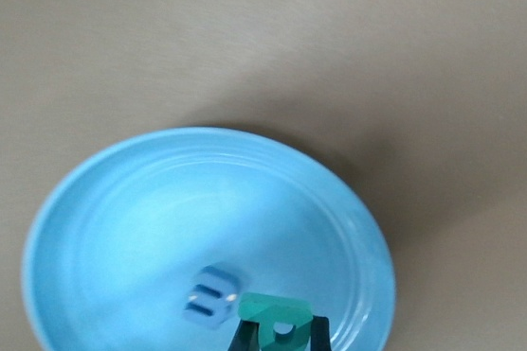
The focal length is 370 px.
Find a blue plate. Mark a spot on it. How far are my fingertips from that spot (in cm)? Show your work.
Where the fingertips would meet: at (283, 338), depth ≈ 16.4 cm
Blue plate: at (172, 202), depth ≈ 20.1 cm
Ahead = object depth − fingertip depth = 20.1 − 16.4 = 3.7 cm
Right of the fingertips ≈ -6.3 cm
Down from the fingertips ≈ -6.1 cm
Distance = √(ahead² + right² + down²) = √(3.7² + (-6.3)² + (-6.1)²) = 9.5 cm
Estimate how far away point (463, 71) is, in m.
0.194
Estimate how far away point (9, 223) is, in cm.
20.7
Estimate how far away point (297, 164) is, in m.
0.184
